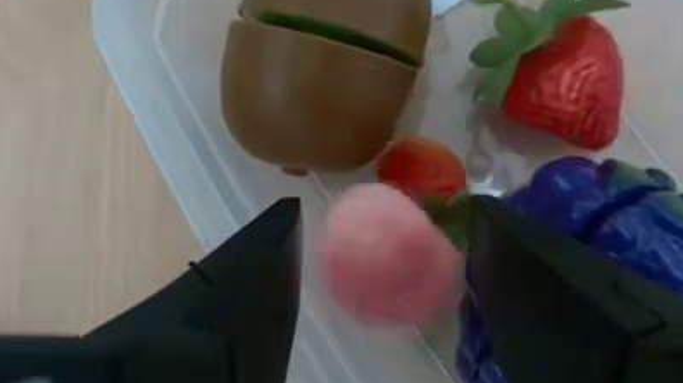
Which direction, right or left, would you tug the strawberry at 561,78 to get it nearer the middle of the image?
(A) right
(B) left
(B)
Which side of the gripper, from the camera's view, would a correct description put the strawberry at 561,78 on, left or right?
(A) right
(B) left
(A)
